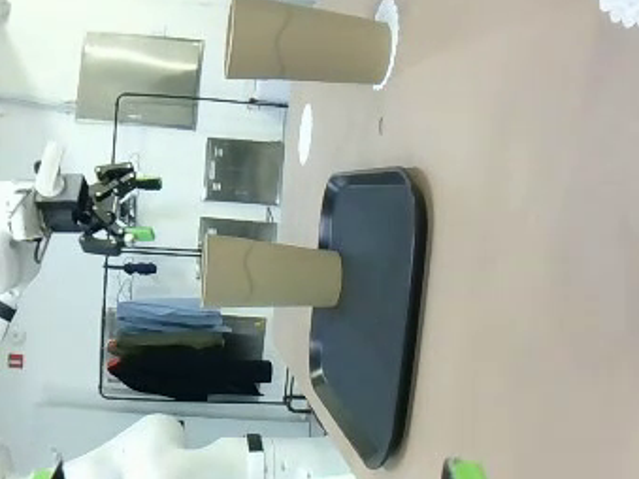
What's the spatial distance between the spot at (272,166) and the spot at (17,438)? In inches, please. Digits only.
97.7
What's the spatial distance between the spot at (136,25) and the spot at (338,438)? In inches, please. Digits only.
157.1
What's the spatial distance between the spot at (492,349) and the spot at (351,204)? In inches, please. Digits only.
14.5
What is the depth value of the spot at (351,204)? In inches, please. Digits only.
29.8
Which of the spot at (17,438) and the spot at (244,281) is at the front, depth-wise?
spot at (244,281)
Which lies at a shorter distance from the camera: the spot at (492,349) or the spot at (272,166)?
spot at (492,349)
